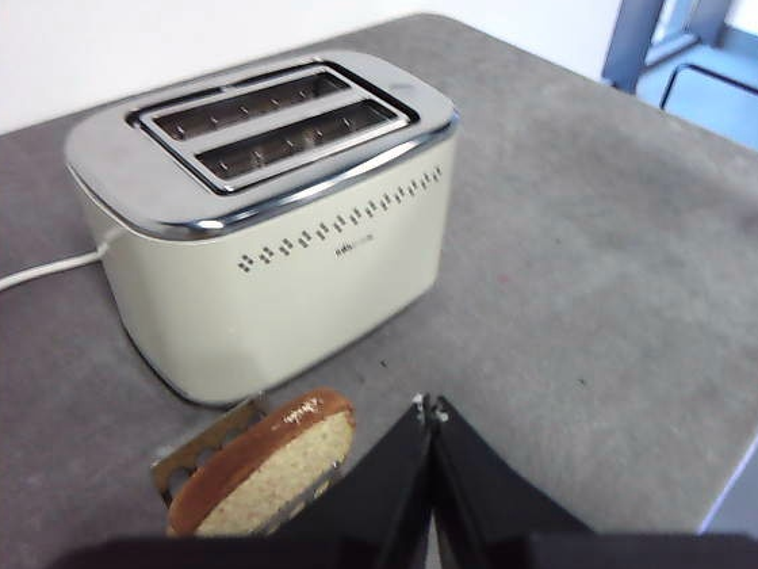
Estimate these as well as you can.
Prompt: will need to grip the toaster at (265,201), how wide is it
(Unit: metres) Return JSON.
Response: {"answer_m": 0.25}

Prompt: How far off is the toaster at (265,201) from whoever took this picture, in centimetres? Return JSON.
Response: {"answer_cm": 35}

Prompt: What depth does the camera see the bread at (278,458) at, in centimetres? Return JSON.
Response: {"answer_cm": 28}

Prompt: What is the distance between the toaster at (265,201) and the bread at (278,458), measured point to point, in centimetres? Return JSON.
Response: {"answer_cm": 15}

